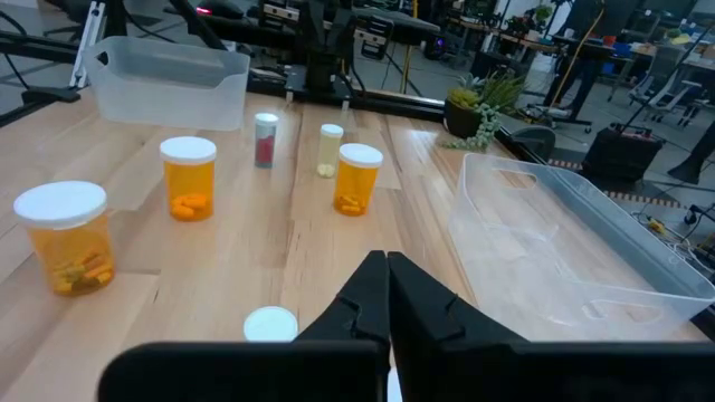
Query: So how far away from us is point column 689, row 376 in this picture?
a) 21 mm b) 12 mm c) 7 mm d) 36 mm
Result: d) 36 mm
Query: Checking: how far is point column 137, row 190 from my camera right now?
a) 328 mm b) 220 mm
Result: a) 328 mm
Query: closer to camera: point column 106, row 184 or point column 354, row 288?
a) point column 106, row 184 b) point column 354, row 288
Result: b) point column 354, row 288
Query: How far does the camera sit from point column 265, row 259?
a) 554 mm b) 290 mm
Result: b) 290 mm
